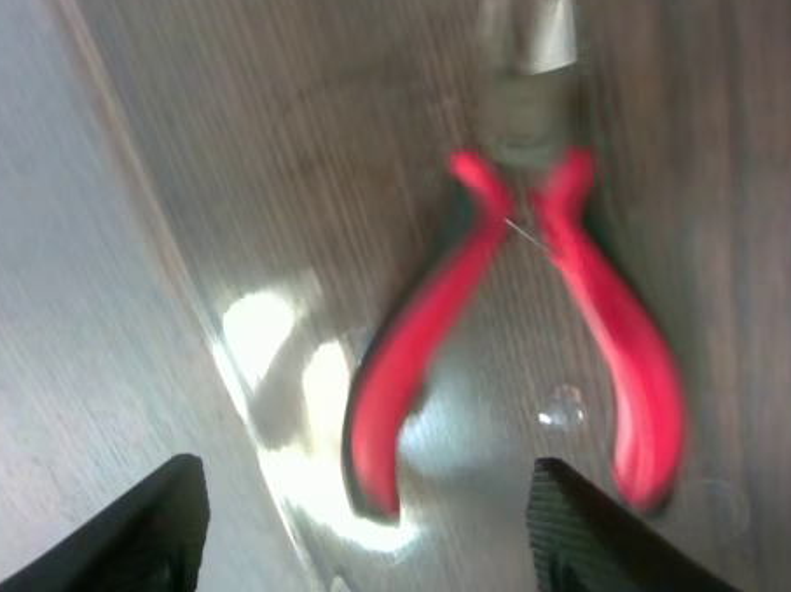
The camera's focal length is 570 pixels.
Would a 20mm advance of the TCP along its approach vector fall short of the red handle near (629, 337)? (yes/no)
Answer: Yes.
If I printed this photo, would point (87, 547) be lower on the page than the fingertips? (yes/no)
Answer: Yes.
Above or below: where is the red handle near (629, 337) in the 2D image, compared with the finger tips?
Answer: Above.
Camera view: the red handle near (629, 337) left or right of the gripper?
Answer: Right.
